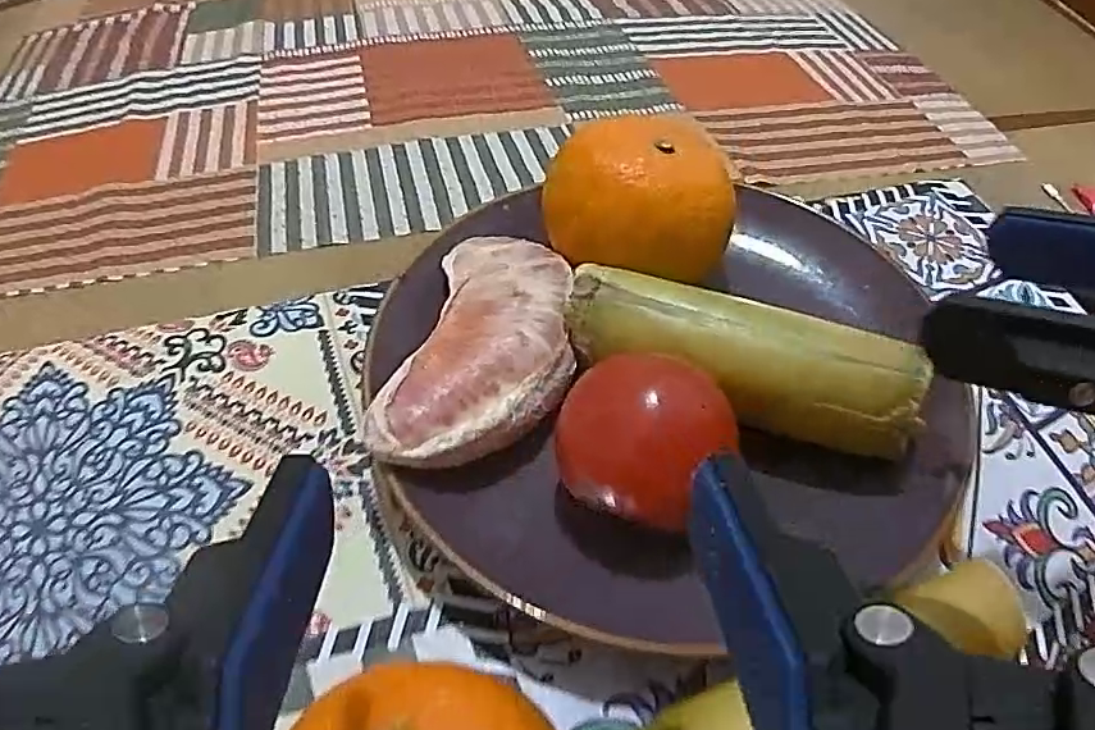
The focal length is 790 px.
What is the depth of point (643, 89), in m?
0.784
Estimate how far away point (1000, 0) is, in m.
1.127
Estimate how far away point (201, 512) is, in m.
0.222
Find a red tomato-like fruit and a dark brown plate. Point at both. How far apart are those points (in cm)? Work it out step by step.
Red tomato-like fruit: at (638, 419), depth ≈ 19.0 cm
Dark brown plate: at (566, 564), depth ≈ 19.7 cm
Difference across the image ≈ 4.4 cm
Depth difference = 19.7 − 19.0 = 0.7 cm
Total distance = √(difference across the image² + depth difference²) = √(4.4² + 0.7²) = 4.5 cm
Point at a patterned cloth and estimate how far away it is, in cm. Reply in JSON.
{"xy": [246, 101], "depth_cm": 75.6}
